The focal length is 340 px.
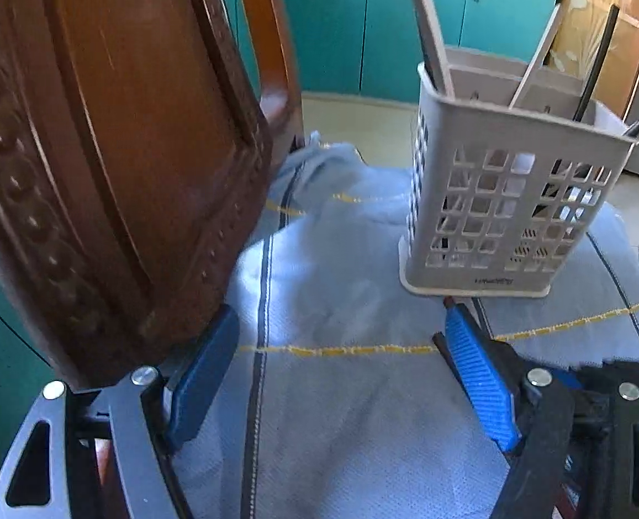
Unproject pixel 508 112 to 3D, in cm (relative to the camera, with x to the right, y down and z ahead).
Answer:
(9.4, -7.2, 13.8)

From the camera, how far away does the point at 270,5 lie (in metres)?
0.22

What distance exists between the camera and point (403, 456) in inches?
6.84

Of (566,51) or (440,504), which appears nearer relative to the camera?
(440,504)

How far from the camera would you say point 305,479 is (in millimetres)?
165

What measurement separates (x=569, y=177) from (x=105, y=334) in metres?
0.25

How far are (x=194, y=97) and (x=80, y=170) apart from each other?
0.09 metres

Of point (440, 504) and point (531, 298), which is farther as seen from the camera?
point (531, 298)

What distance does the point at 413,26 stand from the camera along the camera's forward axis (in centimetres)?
115.9

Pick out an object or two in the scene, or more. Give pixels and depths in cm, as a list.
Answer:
- holder (510, 198): 18.0 cm

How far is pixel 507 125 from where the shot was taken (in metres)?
0.14

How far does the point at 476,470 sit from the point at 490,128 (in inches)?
7.82

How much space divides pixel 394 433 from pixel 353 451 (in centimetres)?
2.7

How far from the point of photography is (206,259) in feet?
0.56

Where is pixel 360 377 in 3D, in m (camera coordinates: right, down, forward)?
(0.025, 0.077, 0.210)

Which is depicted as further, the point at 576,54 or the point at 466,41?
the point at 466,41

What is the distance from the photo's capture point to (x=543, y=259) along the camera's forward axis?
214 millimetres

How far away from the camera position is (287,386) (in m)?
0.20
